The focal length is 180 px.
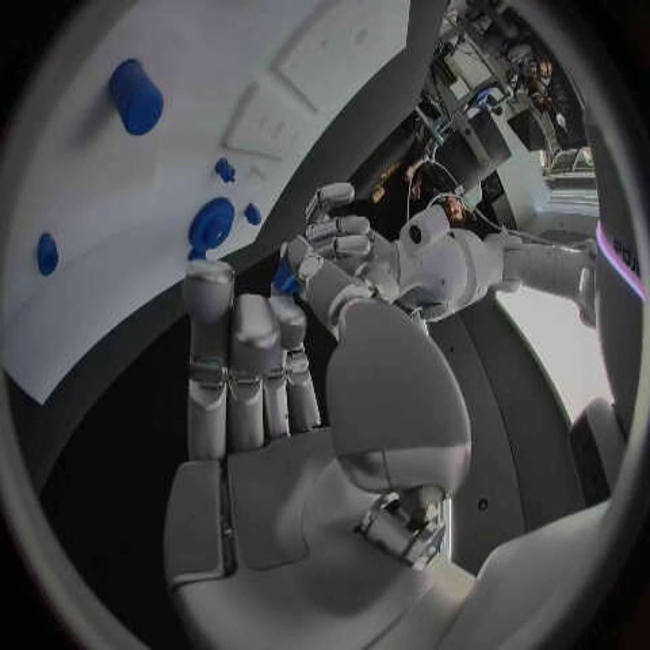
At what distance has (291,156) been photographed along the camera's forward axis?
0.216m

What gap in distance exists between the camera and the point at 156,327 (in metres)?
0.227

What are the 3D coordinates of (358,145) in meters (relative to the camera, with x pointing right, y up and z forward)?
(0.097, 0.360, 0.373)

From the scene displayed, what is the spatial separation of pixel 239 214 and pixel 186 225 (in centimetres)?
9.2

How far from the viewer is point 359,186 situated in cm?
120.7

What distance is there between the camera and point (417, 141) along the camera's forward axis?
1.031 meters

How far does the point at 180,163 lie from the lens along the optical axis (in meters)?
0.095

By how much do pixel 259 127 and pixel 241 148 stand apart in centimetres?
2.2

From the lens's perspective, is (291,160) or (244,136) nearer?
(244,136)

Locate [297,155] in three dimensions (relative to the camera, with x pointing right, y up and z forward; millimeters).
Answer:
(-33, 198, 224)

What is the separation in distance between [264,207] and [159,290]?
0.642 feet

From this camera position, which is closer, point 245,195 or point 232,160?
point 232,160

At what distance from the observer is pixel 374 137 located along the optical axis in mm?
399

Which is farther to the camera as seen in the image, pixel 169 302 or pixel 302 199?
pixel 302 199

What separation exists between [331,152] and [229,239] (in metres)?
0.241

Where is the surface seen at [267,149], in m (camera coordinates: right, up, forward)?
(-0.057, 0.150, 0.159)

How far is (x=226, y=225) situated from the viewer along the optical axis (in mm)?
187

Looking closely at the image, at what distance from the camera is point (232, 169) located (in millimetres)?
134

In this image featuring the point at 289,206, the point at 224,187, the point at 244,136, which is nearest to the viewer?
the point at 244,136

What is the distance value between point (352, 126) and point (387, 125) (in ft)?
0.758

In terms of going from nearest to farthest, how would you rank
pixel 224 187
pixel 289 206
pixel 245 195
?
pixel 224 187
pixel 245 195
pixel 289 206

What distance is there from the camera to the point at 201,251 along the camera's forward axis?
185mm

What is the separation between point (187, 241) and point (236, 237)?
0.364 ft
